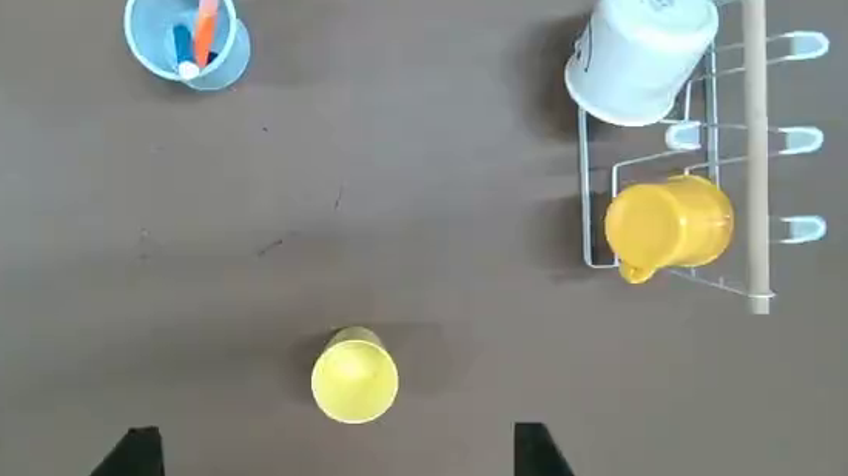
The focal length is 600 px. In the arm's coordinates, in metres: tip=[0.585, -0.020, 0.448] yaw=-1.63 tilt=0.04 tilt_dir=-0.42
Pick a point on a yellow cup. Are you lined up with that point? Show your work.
Yellow cup: pixel (355, 378)
Spot straight below the gripper: (363, 240)
Gap right in the image: about -0.008 m
Gap up in the image: about -0.125 m
Image right, in the arm's axes = (cos(yaw), sin(yaw)) = (cos(-1.63), sin(-1.63)) = (-0.059, -0.998)
Image up, in the arm's axes = (-sin(yaw), cos(yaw)) = (0.998, -0.059)
Move = gap right * image right + gap up * image up = -0.008 * (-0.059, -0.998) + (-0.125) * (0.998, -0.059) = (-0.124, 0.015) m
Goal = tip + move = (0.585, -0.020) + (-0.124, 0.015) = (0.461, -0.005) m
Length of the move = sqrt((-0.124)^2 + 0.015^2) = 0.125 m
Lined up (within 0.02 m)? 0.125 >= 0.02, so no
